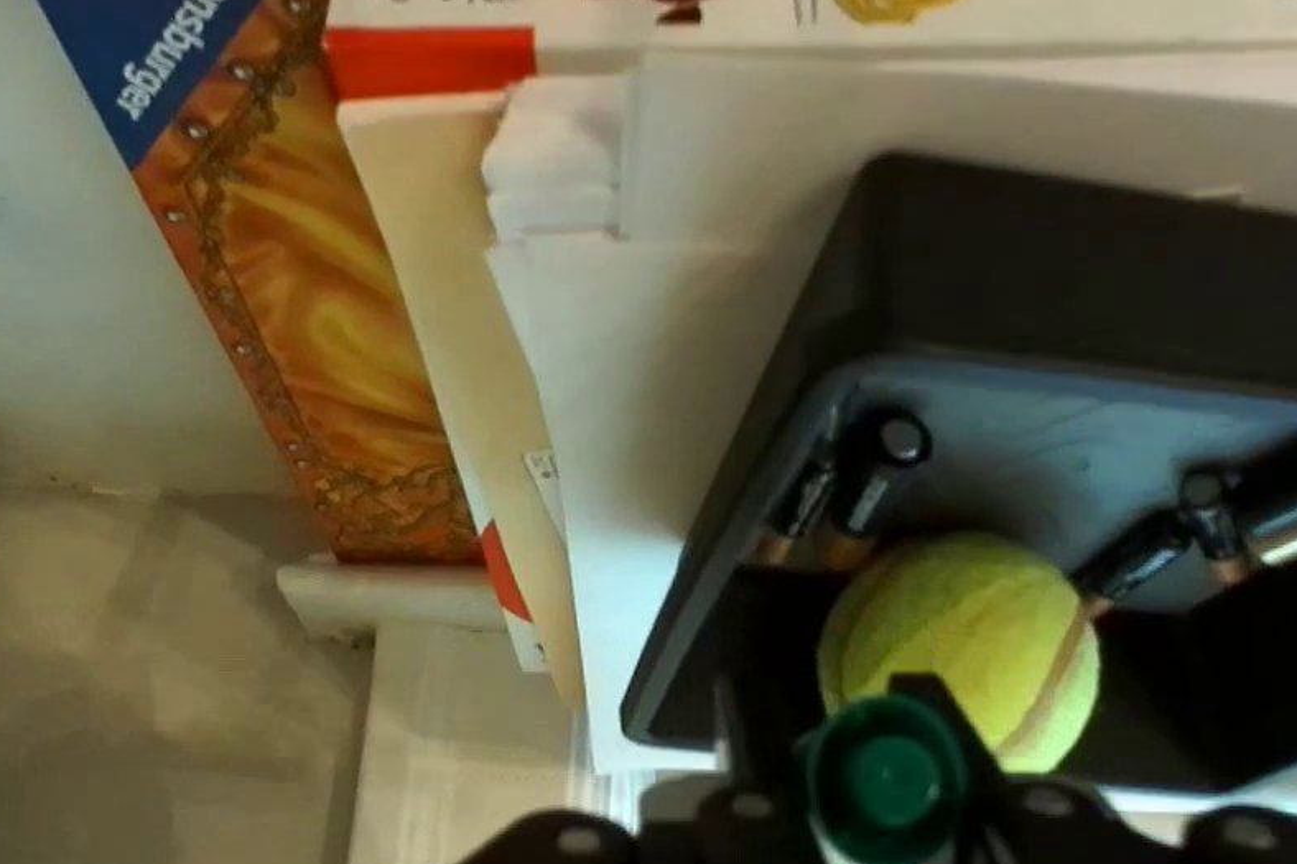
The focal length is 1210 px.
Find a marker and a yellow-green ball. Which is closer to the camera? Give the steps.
Marker: at (889, 784), depth ≈ 14.3 cm
Yellow-green ball: at (978, 636), depth ≈ 26.2 cm
Compare the depths: 14.3 < 26.2
Closer to the camera: marker
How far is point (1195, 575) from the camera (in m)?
0.304
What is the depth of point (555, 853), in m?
0.118
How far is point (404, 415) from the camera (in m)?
0.374
